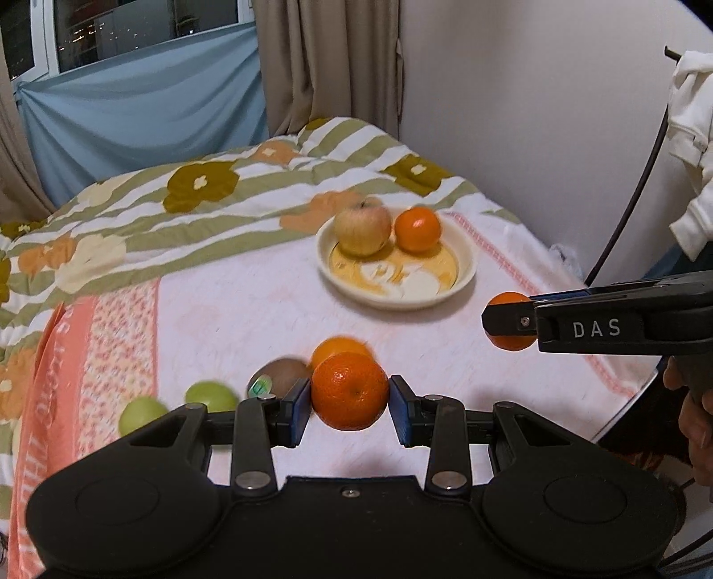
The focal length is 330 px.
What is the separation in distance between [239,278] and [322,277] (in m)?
0.106

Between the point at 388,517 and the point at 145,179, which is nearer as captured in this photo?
the point at 388,517

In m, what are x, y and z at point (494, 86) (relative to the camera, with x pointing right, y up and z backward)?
(0.488, 0.759, -0.867)

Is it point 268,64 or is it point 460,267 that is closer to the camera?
point 460,267

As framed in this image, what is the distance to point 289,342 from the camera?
1.097ft

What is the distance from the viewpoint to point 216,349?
32.5cm

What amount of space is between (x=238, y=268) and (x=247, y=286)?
0.137 ft

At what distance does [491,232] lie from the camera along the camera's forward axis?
0.476 metres

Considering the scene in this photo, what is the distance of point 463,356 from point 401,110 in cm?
145.4

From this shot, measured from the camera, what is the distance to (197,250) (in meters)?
0.737

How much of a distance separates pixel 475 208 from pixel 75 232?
3.993 ft

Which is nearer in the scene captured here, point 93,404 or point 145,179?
point 93,404

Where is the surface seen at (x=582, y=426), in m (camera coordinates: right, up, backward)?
(0.229, -0.116, -0.256)

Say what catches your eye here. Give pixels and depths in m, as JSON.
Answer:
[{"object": "yellowish apple", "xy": [362, 227], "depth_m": 0.379}, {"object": "flowered quilt", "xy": [201, 192], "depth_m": 0.880}, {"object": "orange", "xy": [418, 230], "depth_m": 0.402}, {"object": "cream plate", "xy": [466, 272], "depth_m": 0.374}, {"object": "mandarin", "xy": [350, 388], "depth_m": 0.133}]

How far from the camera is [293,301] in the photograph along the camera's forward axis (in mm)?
374

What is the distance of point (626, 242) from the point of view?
0.661m

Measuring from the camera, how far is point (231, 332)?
1.124 feet

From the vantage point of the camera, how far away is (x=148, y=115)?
1.077 m
